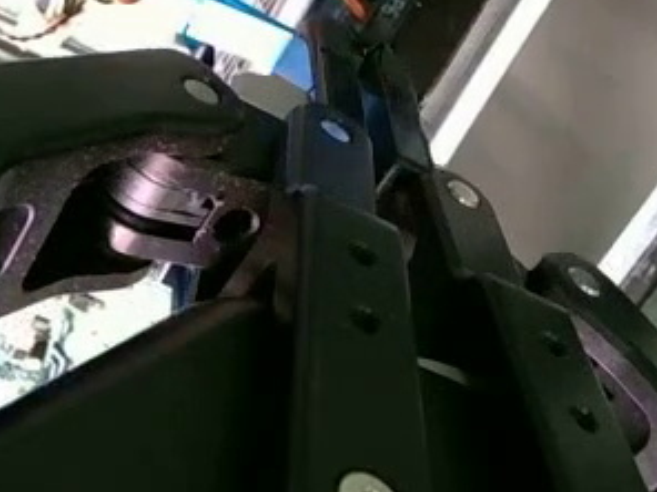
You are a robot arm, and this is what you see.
What depth would a depth sensor at the camera report for pixel (21, 89)? Roughly is fine. 9 centimeters
Under 4 centimeters from the camera, pixel (116, 369)? Answer yes or no. No
Find the distance between pixel (540, 140) and the camera. Roughly is fine. 27 centimeters
